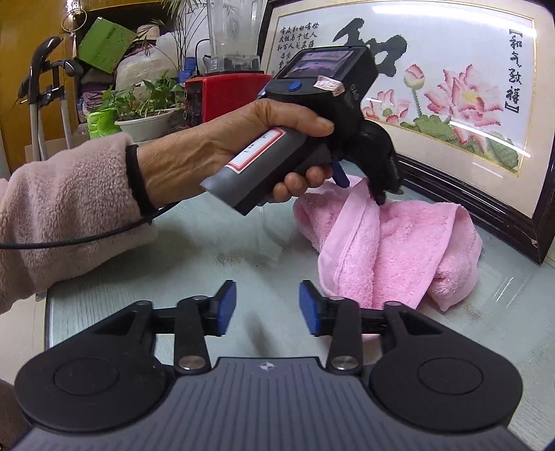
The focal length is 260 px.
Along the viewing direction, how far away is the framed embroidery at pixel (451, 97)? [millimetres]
303 mm
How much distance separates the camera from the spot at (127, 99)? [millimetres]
592 mm
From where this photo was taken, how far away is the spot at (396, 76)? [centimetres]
37.7 cm
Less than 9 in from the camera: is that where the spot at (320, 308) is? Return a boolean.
true
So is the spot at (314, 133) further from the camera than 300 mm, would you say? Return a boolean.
false
